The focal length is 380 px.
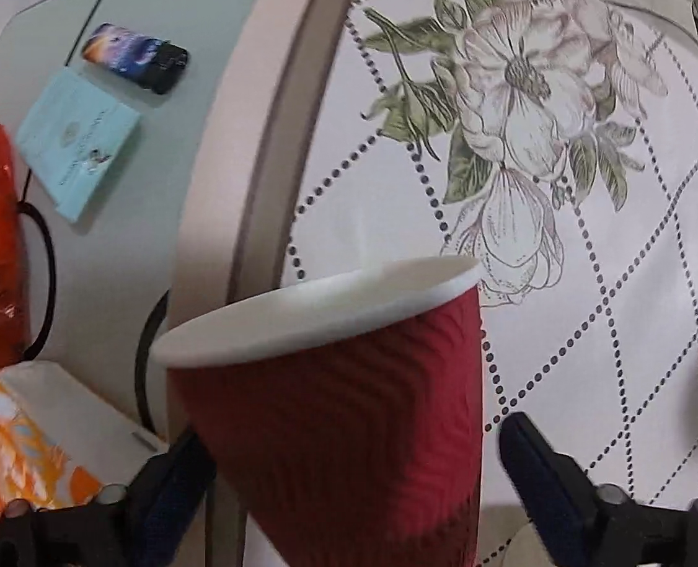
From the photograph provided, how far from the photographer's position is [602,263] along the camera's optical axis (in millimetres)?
130

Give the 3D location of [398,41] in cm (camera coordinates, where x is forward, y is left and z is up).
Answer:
(13.2, -1.9, 10.0)

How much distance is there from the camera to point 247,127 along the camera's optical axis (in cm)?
12.2

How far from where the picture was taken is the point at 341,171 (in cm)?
13.3

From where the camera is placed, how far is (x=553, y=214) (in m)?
0.130

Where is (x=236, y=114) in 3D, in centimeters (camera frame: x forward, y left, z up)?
(12.2, 4.0, 6.1)

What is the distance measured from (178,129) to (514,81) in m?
0.140

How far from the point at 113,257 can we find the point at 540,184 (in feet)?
0.571

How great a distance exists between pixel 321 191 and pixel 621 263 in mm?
126

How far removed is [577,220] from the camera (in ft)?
0.426

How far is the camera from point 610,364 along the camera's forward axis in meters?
0.134

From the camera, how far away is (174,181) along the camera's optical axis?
13.7 cm

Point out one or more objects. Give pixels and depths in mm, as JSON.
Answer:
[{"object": "glossy floral worktop", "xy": [635, 235], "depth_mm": 129}]

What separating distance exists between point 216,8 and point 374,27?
2.99 inches

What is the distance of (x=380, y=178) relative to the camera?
5.25 inches
